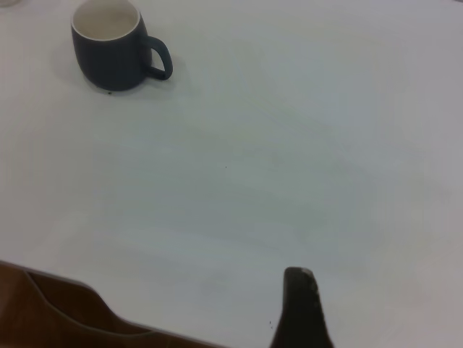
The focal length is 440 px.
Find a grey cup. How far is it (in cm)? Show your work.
Pixel: (112, 51)
Edges: (75, 54), (147, 34)
Size in the image = √((147 − 75)² + (54 − 34)²) = 75 px
Physical size ≈ 9.2 cm
Depth = focal length × physical size / size in the image = 440 × 9.2 / 75 = 54.0 cm
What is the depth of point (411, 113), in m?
0.58
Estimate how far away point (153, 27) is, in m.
0.63
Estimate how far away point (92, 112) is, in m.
0.56
